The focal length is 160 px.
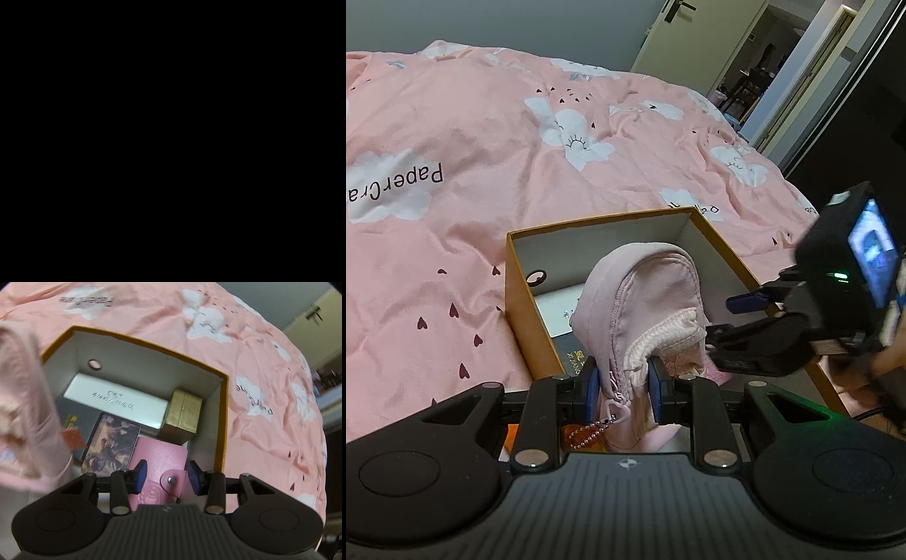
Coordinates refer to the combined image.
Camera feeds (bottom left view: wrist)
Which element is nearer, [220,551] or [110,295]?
[220,551]

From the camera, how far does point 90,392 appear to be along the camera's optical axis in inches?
8.54

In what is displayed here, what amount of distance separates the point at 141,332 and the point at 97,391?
0.146 meters

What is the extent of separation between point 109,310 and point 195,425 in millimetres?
330

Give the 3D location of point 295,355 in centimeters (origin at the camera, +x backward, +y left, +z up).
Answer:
(-61.6, -69.9, 37.9)

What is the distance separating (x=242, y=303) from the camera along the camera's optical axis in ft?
1.934

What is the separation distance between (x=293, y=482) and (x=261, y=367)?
0.372 metres

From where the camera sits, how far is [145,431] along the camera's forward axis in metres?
0.235

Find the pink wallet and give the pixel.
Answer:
(158, 455)

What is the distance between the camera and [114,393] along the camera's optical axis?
22.9 centimetres

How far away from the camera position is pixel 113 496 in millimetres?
65

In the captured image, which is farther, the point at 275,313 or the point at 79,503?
the point at 275,313

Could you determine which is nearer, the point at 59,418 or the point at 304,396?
the point at 59,418

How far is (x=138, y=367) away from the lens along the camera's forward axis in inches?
8.10

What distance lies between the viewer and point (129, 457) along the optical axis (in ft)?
0.660

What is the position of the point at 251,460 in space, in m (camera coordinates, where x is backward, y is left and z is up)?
(-0.215, -0.126, -0.056)

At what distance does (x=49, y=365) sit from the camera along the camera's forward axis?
0.146 metres

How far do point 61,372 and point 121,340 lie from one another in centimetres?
9.7
